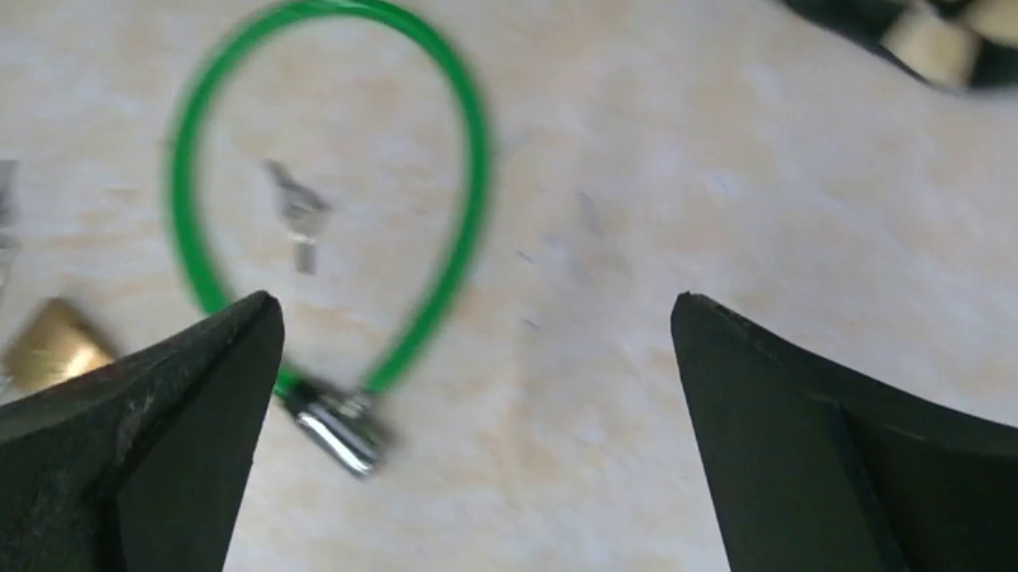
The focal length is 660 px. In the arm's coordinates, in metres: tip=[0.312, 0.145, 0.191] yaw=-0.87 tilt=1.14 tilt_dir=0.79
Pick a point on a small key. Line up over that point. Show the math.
Small key: pixel (304, 209)
Spot straight below the gripper: (556, 350)
Offset right in the image: about -0.136 m
Offset up in the image: about 0.076 m
Image right, in the arm's axes = (cos(yaw), sin(yaw)) = (cos(-0.87), sin(-0.87)) = (0.645, -0.764)
Image up, in the arm's axes = (-sin(yaw), cos(yaw)) = (0.764, 0.645)
Move = offset right * image right + offset up * image up = -0.136 * (0.645, -0.764) + 0.076 * (0.764, 0.645) = (-0.030, 0.153) m
New position = tip + move = (0.312, 0.145) + (-0.030, 0.153) = (0.282, 0.298) m
Length of the move = sqrt((-0.030)^2 + 0.153^2) = 0.156 m
Lined up already (within 0.02 m)? 0.156 >= 0.02, so no
